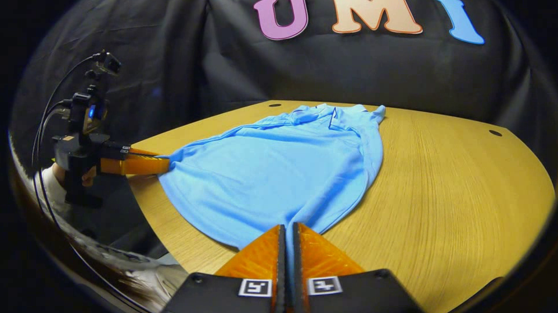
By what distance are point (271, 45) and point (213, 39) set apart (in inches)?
16.87

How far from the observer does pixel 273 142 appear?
0.369 m

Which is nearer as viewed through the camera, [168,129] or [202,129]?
[202,129]

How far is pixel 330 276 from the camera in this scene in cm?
7.4

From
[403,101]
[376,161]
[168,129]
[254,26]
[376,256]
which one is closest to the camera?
[376,256]

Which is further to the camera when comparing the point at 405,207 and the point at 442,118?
the point at 442,118

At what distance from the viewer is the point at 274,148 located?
0.342 m

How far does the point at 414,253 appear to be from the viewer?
4.49 inches

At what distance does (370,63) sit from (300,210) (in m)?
0.691

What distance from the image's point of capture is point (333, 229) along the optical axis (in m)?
0.169

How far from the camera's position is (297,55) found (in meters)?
0.702

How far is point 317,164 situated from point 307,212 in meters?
0.115

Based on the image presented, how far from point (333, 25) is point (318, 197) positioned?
761 millimetres

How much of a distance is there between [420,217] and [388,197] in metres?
0.052

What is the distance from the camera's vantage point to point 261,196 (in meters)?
0.224

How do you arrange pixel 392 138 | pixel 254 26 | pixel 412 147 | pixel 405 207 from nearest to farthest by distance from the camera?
pixel 405 207
pixel 412 147
pixel 392 138
pixel 254 26

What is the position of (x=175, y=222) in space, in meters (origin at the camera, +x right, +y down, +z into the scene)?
(-0.130, 0.094, 0.193)

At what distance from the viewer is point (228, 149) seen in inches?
14.00

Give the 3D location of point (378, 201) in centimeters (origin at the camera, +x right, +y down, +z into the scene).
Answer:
(11.6, 6.2, 19.1)

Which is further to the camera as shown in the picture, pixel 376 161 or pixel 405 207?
pixel 376 161

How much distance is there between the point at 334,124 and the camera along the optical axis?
40.3 centimetres

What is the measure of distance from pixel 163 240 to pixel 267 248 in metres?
0.142

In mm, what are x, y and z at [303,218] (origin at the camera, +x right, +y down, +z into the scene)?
(24, 70, 173)
